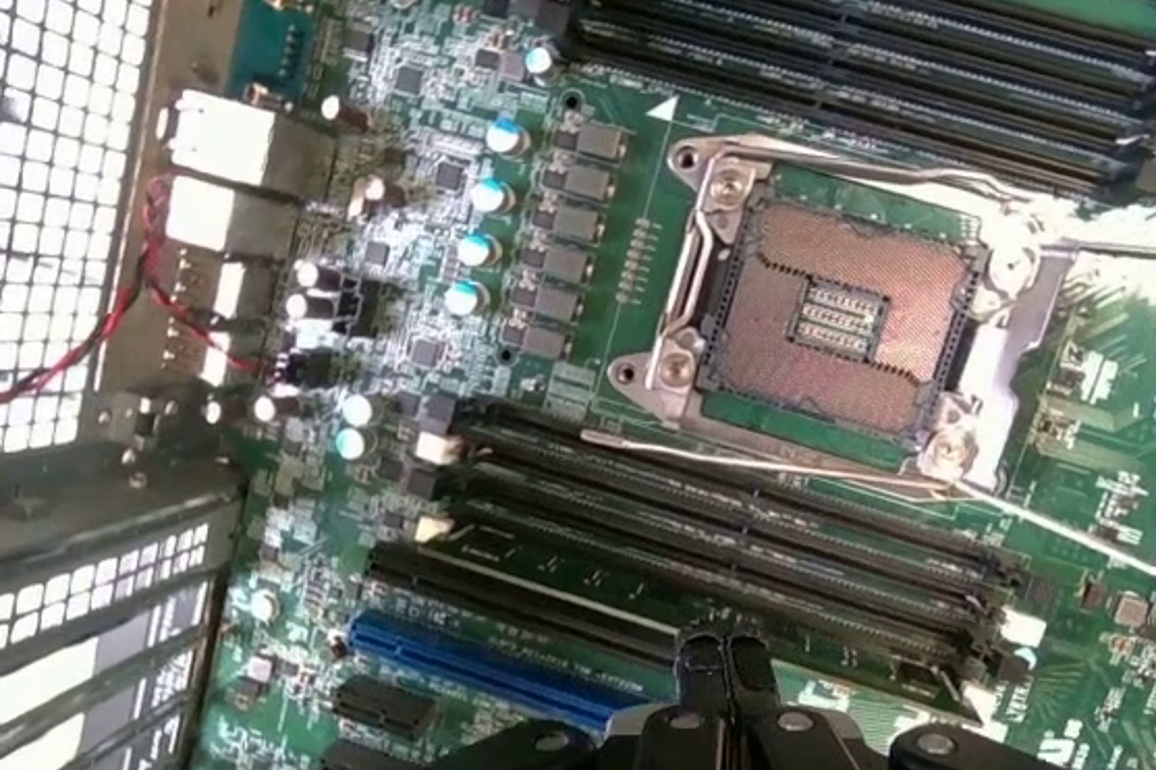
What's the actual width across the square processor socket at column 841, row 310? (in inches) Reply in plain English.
Side to side, the width of the square processor socket at column 841, row 310 is about 2.3 inches.
